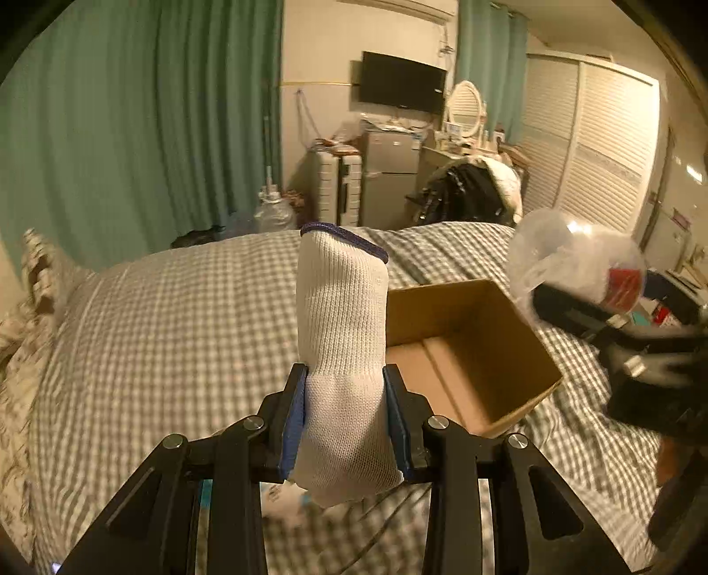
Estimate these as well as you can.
The photo places the open box located at (465, 354) at a depth of 37.5 cm.
Depth-wise, the spot at (279, 171) exceeds the bed located at (177, 319) by 147.4 cm.
A string stretched from the open box located at (465, 354) to the bed located at (177, 319) would measure 45.5 cm.
The spot at (395, 481) is at a depth of 8.9 cm.
Between the spot at (267, 151) and the white sock located at (343, 350), the one that comes first in depth is the white sock located at (343, 350).
From where the picture was taken, the spot at (339, 186) is about 163.6 cm away.
Between the spot at (183, 198) and the spot at (190, 373), the more distant from the lens is the spot at (183, 198).
